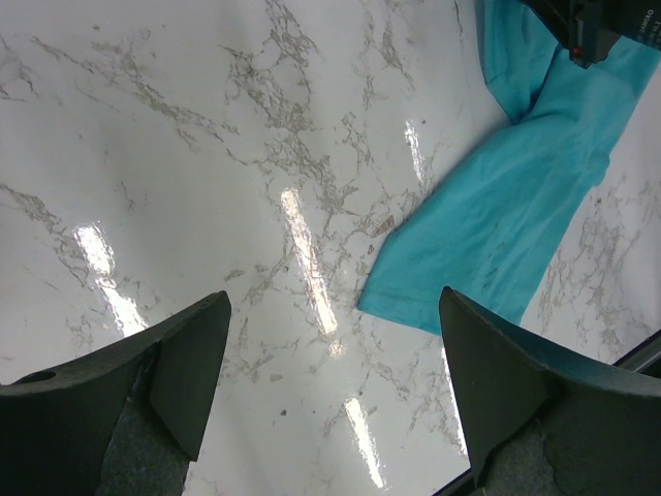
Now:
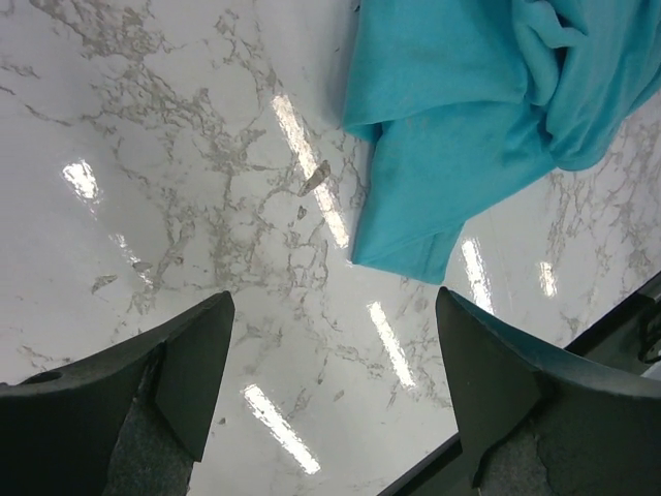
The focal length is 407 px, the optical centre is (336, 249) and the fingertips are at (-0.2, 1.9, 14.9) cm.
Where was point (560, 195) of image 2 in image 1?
[548, 271]
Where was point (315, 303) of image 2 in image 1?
[368, 322]
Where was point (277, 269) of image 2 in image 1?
[347, 289]
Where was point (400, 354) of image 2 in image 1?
[422, 382]
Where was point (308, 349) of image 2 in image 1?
[357, 361]
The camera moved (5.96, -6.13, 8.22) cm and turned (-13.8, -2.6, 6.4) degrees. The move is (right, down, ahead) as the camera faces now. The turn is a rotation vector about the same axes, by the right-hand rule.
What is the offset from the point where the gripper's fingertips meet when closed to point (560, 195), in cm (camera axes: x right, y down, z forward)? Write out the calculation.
Match in image 1: (548, 271)
Lens distortion: small
Without the rotation = (548, 271) rotated by (13.8, 2.6, -6.4) degrees = (573, 145)
Parallax in y = 145 - 195 = -50 px
Pixels from centre = 145 - 249 = -104 px
Depth = (focal length * move down - pixels from centre * move ahead) / parallax = (407 * (-6.13) - (-104) * 8.22) / (-50) = (-2494.91 - (-854.88)) / (-50) = -1640.03 / (-50) = 32.8 cm
Right of the camera ~ 18.3 cm
Down from the camera ~ -4.4 cm
Offset = (right, down, depth) - fingertips = (18.3, -4.4, 32.8) - (-0.2, 1.9, 14.9) = (18.5, -6.3, 17.9) cm
If I closed now, would that point be between the fingertips? no
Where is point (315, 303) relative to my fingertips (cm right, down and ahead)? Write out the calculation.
Match in image 1: (368, 322)
Lens distortion: small
Without the rotation = (368, 322) rotated by (13.8, 2.6, -6.4) degrees = (389, 218)
Parallax in y = 218 - 303 = -85 px
Pixels from centre = 218 - 249 = -31 px
Depth = (focal length * move down - pixels from centre * move ahead) / parallax = (407 * (-6.13) - (-31) * 8.22) / (-85) = (-2494.91 - (-254.82)) / (-85) = -2240.09 / (-85) = 26.4 cm
Right of the camera = (x - centre x) * depth / focal length = (315 - 336) * 26.4 / 407 = -1.4 cm
Down from the camera = (y - centre y) * depth / focal length = (303 - 249) * 26.4 / 407 = 3.5 cm
Offset = (right, down, depth) - fingertips = (-1.4, 3.5, 26.4) - (-0.2, 1.9, 14.9) = (-1.2, 1.6, 11.5) cm
If I closed now, would that point be between the fingertips? no
